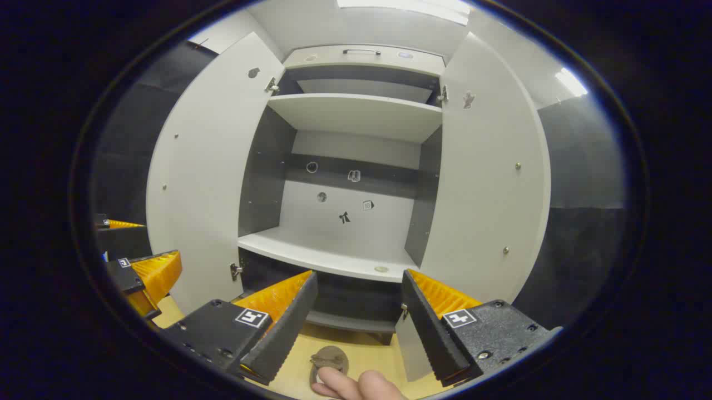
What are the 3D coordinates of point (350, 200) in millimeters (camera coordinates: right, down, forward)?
(-25, -17, 645)

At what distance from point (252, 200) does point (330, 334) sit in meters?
0.534

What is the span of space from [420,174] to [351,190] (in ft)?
0.826

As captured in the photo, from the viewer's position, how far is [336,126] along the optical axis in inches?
22.32

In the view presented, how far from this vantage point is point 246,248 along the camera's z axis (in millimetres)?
380

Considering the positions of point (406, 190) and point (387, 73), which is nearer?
point (387, 73)

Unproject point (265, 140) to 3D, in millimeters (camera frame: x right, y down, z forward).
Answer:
(-273, -216, 448)

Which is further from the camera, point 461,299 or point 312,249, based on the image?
point 312,249

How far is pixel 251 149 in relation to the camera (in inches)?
15.41

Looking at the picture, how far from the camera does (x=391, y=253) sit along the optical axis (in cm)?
54.4

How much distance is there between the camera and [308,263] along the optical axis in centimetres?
36.3

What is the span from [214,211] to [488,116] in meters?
0.534

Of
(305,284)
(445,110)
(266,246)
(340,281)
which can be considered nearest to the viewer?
(305,284)

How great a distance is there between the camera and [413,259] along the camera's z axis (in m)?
0.480

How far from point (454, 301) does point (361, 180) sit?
582 millimetres

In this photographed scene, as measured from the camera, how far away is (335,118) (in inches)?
19.34

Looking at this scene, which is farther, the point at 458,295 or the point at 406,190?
the point at 406,190

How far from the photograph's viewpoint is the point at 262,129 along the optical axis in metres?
0.413

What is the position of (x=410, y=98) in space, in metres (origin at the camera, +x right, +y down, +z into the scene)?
(0.187, -0.422, 0.504)

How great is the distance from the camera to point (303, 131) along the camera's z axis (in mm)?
647

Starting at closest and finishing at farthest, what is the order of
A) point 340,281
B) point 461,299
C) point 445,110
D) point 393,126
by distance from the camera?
point 461,299 → point 445,110 → point 393,126 → point 340,281

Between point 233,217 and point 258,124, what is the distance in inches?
11.21

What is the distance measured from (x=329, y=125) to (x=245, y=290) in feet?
2.230
